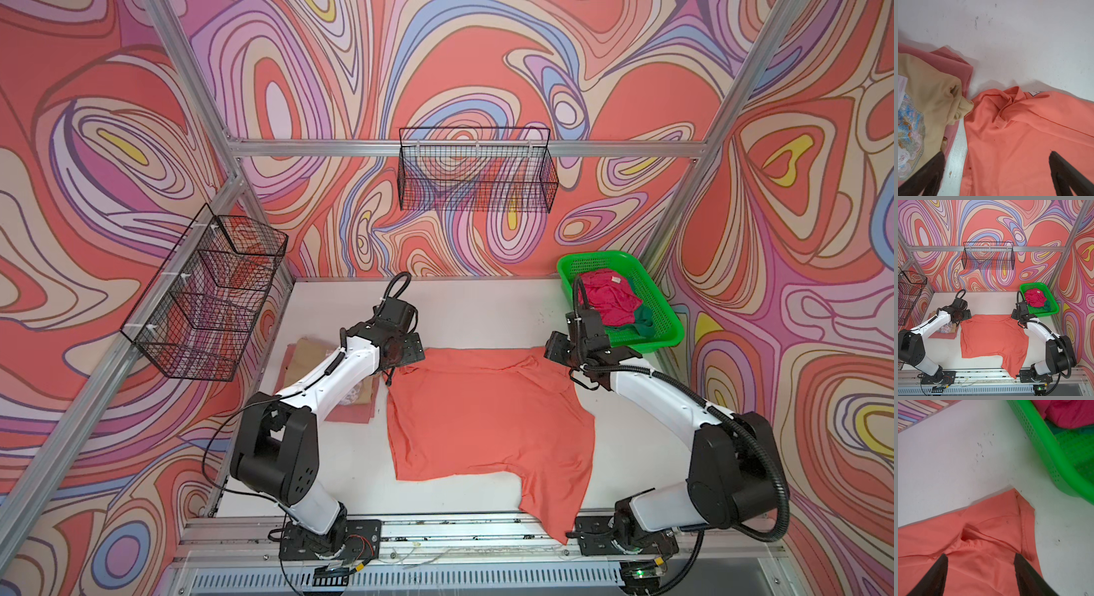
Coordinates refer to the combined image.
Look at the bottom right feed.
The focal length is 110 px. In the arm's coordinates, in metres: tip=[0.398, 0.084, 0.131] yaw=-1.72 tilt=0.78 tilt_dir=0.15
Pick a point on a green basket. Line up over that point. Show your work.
Green basket: at (1080, 485)
Spot straight below the gripper: (995, 545)
Offset right in the image ≈ 0.095 m
Offset up in the image ≈ 0.062 m
Image right, in the arm's axes = (cos(yaw), sin(yaw)) = (cos(-1.72), sin(-1.72)) = (-0.149, -0.989)
Image up, in the arm's axes = (-sin(yaw), cos(yaw)) = (0.989, -0.149)
Move = offset right × image right + offset up × image up = 0.095 × (-0.149, -0.989) + 0.062 × (0.989, -0.149) = (0.047, -0.103) m
New position = tip + move = (0.398, 0.084) + (0.047, -0.103) = (0.445, -0.019) m
Length of the move = √(0.047² + (-0.103)²) = 0.113 m
Lined up already (within 0.02 m)? 0.113 ≥ 0.02, so no
